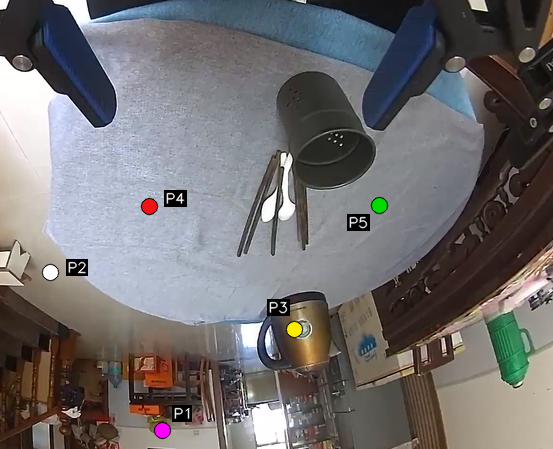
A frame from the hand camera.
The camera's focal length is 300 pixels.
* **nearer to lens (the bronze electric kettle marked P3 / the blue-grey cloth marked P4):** The blue-grey cloth.
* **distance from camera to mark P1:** 346.2 cm.
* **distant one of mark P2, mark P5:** Mark P2.
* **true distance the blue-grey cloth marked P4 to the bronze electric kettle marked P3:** 52.2 cm.
